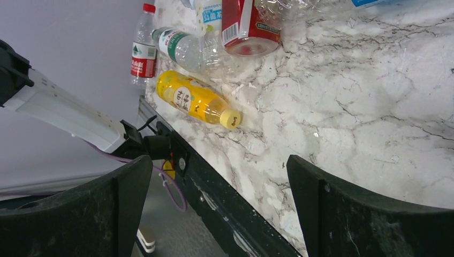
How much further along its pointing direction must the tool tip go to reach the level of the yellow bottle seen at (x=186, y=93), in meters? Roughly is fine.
0.23m
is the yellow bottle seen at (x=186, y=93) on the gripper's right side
no
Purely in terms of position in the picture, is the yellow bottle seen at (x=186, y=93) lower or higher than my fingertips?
higher
